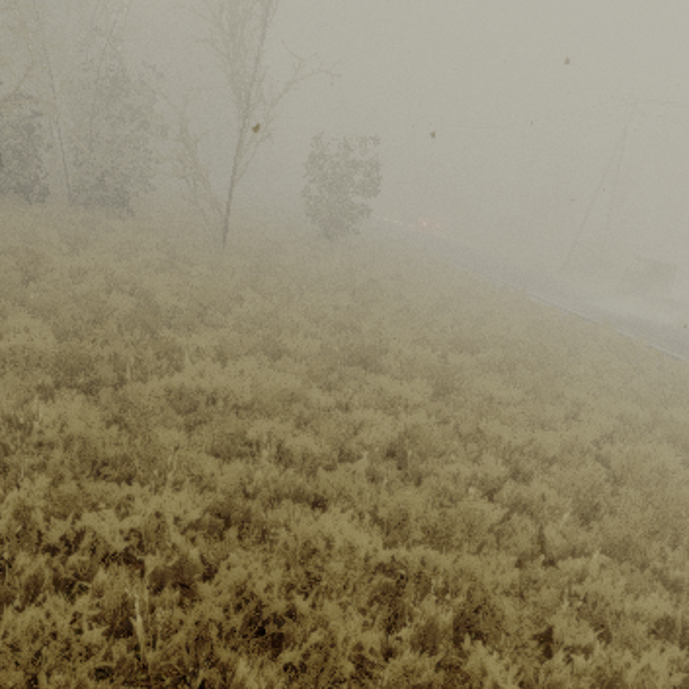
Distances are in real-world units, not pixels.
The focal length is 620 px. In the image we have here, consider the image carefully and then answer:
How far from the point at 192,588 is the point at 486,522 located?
3.00 m

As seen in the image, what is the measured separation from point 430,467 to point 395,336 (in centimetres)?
608

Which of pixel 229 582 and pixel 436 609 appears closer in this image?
pixel 229 582

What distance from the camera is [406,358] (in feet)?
39.5

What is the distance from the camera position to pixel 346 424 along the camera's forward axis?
837 cm

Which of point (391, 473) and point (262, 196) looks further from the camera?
point (262, 196)

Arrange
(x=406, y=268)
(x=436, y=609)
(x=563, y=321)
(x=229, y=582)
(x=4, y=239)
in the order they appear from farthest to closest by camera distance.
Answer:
(x=406, y=268), (x=563, y=321), (x=4, y=239), (x=436, y=609), (x=229, y=582)

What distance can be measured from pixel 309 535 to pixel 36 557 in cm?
204

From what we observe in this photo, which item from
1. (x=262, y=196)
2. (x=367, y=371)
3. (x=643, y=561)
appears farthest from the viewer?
(x=262, y=196)

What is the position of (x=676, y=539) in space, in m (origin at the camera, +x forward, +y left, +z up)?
(6.64, -3.74, -2.20)

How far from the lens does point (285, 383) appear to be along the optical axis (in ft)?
29.4

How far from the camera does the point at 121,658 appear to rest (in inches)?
159

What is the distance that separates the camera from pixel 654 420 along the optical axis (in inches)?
451

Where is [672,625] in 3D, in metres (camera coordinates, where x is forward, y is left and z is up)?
(5.36, -3.01, -2.58)

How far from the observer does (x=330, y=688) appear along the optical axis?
4.13 meters

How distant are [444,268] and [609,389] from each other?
15313 mm

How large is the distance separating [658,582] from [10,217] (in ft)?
56.6

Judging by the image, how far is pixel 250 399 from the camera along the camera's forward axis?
793cm

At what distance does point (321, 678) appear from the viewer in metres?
4.07

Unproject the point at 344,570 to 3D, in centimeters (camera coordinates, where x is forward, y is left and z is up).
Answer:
(467, -1, -173)

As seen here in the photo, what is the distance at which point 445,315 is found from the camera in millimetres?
16731

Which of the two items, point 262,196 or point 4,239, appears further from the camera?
point 262,196
